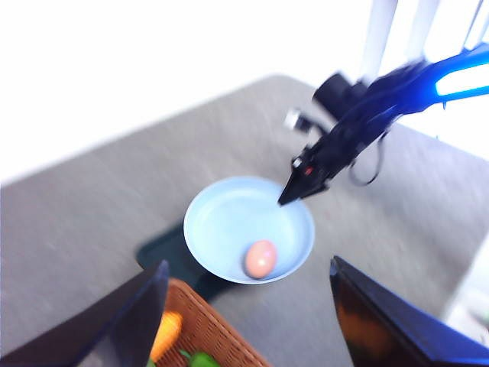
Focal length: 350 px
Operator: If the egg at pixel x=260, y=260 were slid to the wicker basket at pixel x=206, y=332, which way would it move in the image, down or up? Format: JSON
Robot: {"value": "down"}
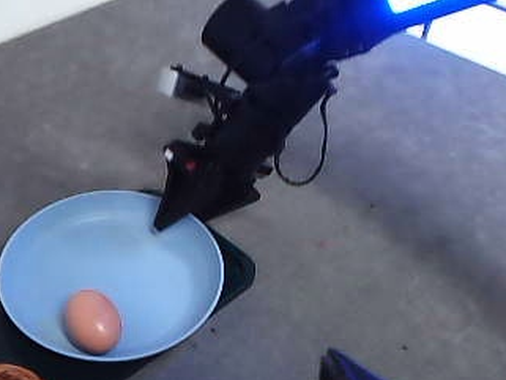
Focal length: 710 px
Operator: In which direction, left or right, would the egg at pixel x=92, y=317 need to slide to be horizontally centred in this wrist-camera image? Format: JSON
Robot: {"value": "right"}
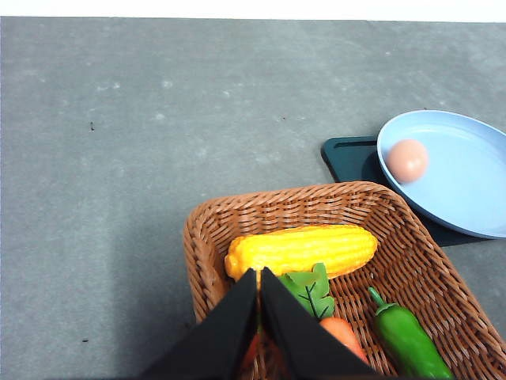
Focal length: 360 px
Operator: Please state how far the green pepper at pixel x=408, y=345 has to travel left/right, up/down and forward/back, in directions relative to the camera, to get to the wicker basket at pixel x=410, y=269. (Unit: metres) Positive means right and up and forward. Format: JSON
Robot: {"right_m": 0.019, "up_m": 0.044, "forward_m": 0.044}
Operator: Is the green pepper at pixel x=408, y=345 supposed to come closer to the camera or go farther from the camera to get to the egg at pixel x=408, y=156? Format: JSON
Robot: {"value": "farther"}
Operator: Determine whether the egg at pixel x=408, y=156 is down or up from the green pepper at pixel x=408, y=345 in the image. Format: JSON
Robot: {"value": "up"}
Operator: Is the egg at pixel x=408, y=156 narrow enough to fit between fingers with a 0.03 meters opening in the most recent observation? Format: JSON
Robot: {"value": false}
